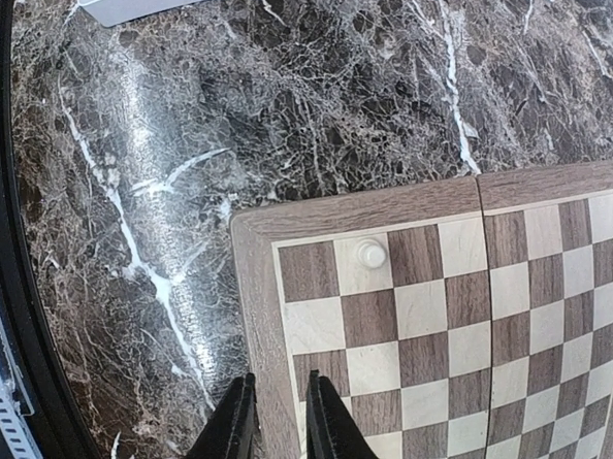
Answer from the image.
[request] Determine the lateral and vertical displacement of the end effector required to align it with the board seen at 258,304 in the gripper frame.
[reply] left 1.2 centimeters, then down 4.0 centimeters
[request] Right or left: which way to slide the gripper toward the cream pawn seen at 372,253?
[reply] right
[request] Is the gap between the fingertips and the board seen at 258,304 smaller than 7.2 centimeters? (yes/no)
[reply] no
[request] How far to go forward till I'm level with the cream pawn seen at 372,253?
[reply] about 9.5 centimeters
